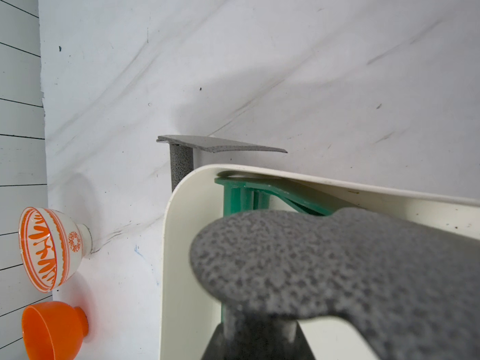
Q: Range to the patterned orange-and-white bowl in centimeters?
A: 29.9
Q: Ignore everything else; how wide is the patterned orange-and-white bowl in centimeters?
A: 10.4
